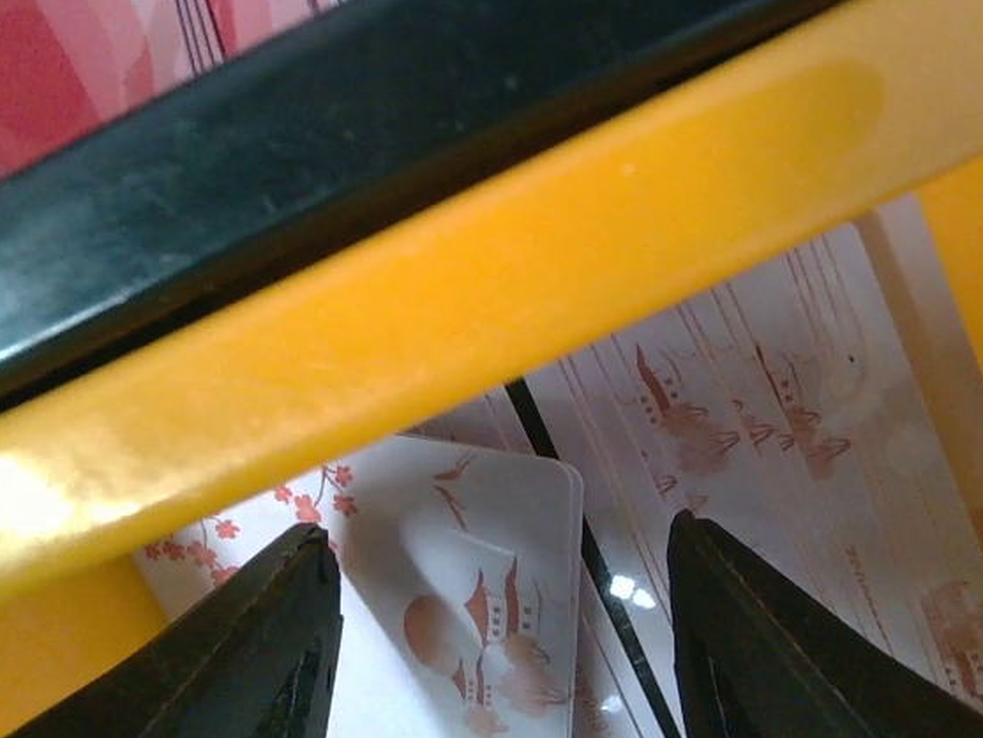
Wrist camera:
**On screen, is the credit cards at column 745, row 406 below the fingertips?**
no

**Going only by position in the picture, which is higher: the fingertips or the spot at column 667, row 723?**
the fingertips

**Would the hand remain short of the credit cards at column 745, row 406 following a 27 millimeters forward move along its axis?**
no

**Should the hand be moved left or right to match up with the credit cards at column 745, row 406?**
right

